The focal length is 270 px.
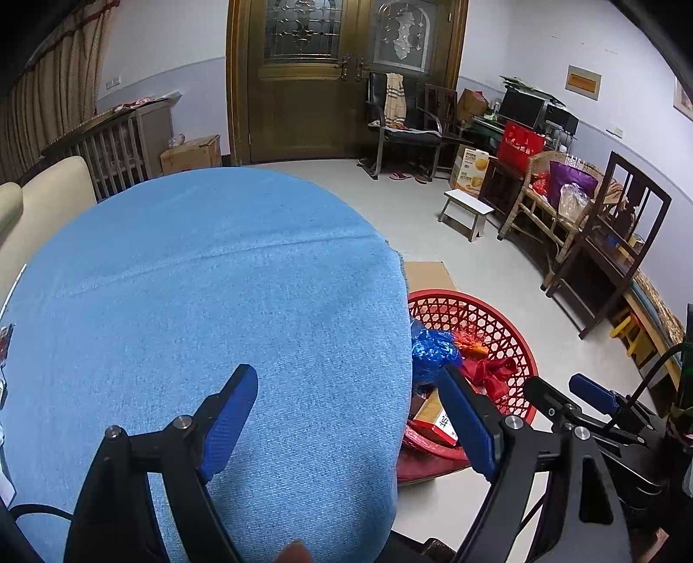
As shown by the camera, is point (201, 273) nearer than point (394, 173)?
Yes

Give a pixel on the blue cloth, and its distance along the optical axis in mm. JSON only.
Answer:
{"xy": [208, 282], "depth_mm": 295}

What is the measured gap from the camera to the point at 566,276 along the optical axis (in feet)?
4.078

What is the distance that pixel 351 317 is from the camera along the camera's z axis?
0.275 m

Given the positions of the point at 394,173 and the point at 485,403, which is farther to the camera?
the point at 394,173

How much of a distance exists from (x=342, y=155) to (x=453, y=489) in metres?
2.806

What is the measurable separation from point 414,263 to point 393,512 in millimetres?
560

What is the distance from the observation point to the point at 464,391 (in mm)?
87

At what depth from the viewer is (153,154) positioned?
1.449m

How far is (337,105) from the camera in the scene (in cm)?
206.6

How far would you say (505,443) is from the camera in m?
0.062

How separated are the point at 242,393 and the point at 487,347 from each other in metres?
0.404

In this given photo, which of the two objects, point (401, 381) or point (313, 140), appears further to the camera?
point (313, 140)

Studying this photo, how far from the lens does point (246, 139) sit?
82.25 inches

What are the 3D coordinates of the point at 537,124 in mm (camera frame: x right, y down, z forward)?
(1678, -1517, 1488)

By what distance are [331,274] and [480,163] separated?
7.423ft

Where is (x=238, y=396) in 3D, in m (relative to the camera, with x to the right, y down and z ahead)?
(-0.040, 0.037, 0.090)

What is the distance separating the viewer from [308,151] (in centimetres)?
237.2
